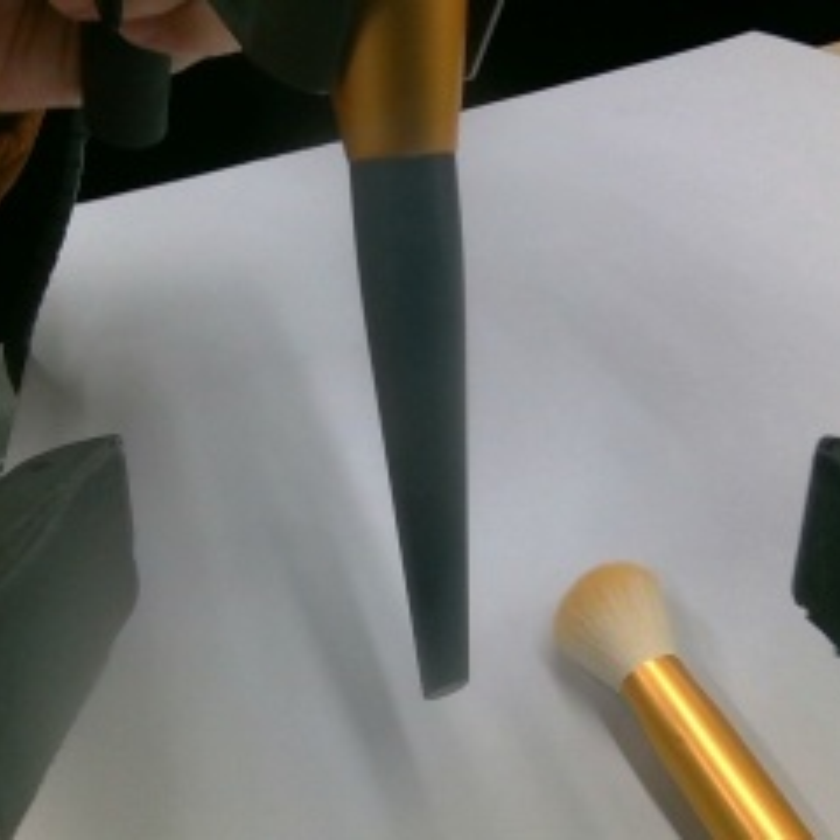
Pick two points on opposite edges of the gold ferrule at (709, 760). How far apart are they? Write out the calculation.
True span: about 1.6 cm
Edge pixels: (681, 781), (741, 738)
Span in the image = sqrt((741 - 681)^2 + (781 - 738)^2) = 74 px
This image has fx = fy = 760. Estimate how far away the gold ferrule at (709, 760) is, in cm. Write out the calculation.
Distance = focal length * true span / span in the image = 760 * 1.6 / 74 = 16.4 cm
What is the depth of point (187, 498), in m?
0.269
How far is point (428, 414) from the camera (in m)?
0.119
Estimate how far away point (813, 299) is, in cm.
29.5
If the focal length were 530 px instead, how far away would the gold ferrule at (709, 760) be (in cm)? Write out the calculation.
Distance = focal length * true span / span in the image = 530 * 1.6 / 74 = 11.5 cm
